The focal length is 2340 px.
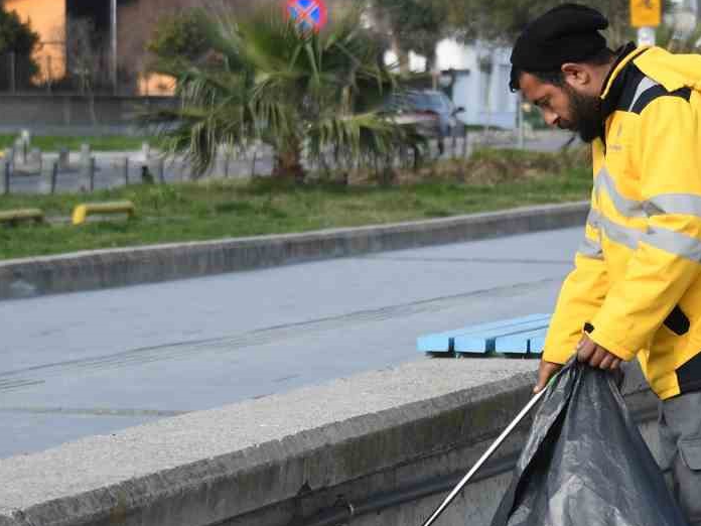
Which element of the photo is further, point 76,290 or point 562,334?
point 76,290

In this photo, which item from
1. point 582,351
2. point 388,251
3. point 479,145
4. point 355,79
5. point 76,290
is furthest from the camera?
point 479,145

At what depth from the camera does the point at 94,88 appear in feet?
246

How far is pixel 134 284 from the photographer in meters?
18.1

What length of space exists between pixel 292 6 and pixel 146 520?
2245 cm

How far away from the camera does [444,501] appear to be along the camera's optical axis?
6.15 metres

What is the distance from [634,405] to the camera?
26.4ft

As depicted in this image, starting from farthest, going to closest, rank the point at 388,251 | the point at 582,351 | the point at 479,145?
the point at 479,145 → the point at 388,251 → the point at 582,351

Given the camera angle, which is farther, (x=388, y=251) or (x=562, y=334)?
(x=388, y=251)

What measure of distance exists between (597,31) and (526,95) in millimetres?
256

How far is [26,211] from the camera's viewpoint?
22281mm

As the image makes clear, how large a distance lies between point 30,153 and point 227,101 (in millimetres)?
16930

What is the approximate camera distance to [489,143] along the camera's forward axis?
52890 mm

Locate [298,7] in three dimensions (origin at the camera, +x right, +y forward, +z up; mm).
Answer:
(-605, 27557, 2994)

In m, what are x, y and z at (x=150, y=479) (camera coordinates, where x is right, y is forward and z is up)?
(-0.47, 5.61, -0.51)

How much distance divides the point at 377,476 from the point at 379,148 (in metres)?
20.7

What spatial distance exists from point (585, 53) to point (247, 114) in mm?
21125

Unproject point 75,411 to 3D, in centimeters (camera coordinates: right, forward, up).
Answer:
(-124, 1066, -67)

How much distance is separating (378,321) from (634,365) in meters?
7.53

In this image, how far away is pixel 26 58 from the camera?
71.3 m

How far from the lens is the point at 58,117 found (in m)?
65.7

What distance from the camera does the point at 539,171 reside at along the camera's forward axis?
33.4 metres

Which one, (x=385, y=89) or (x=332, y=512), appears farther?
(x=385, y=89)
